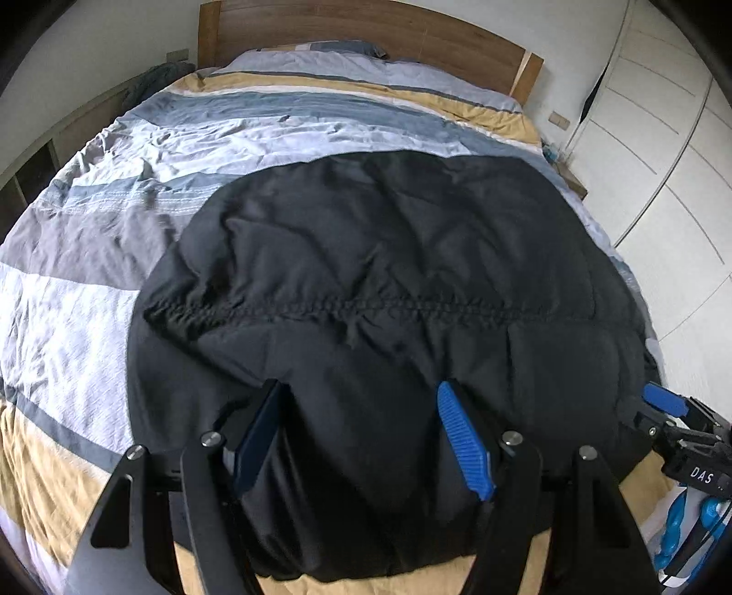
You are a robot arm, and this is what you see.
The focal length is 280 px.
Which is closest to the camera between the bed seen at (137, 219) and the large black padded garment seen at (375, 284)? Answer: The nearer one is the large black padded garment.
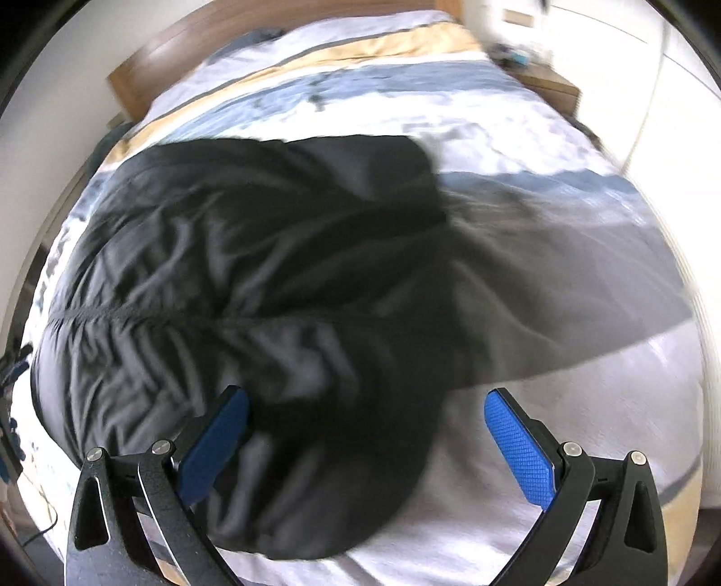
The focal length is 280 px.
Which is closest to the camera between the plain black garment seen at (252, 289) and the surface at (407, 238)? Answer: The nearer one is the plain black garment seen at (252, 289).
